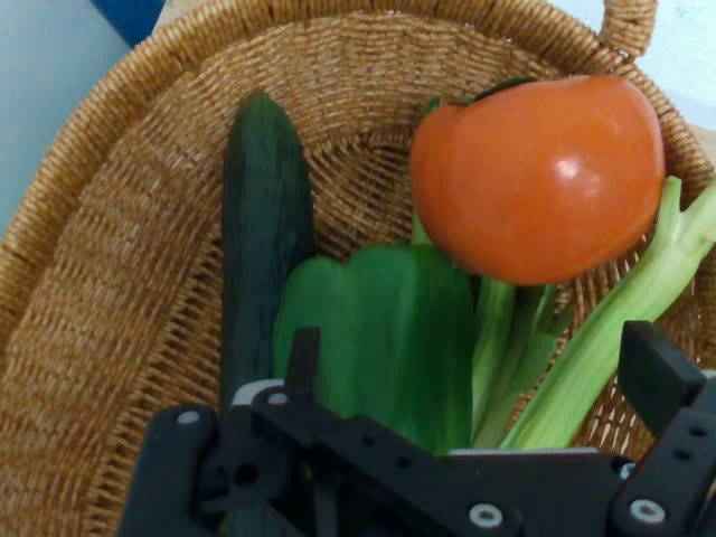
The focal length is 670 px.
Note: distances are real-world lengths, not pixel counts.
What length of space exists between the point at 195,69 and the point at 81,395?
0.483 ft

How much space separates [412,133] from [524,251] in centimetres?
11.6

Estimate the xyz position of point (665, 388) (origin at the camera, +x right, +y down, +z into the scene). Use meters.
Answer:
(0.069, 0.027, 0.155)

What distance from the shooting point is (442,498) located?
0.322 ft

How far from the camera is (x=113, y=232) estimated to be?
29.1cm

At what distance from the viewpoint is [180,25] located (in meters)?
0.255

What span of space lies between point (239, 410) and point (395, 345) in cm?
8.9

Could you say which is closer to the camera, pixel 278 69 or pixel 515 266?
pixel 515 266

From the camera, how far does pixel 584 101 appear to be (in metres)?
0.213

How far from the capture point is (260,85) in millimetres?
293

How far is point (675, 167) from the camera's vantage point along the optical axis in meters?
0.241

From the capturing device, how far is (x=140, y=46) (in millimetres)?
255

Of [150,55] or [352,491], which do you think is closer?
[352,491]

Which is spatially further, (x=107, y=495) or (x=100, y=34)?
(x=100, y=34)

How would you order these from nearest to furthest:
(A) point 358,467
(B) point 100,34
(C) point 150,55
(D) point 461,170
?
1. (A) point 358,467
2. (D) point 461,170
3. (C) point 150,55
4. (B) point 100,34

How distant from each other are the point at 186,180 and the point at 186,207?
0.50 inches

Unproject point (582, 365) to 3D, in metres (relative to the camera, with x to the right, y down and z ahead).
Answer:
(0.078, 0.034, 0.239)

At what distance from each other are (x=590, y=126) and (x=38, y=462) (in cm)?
25.5

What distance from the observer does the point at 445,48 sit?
0.284m

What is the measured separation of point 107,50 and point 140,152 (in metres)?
0.315

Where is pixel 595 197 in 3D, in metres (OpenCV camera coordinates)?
(0.073, -0.022, 0.210)

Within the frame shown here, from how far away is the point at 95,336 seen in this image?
0.295 m

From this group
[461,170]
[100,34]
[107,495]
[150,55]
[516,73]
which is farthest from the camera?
[100,34]
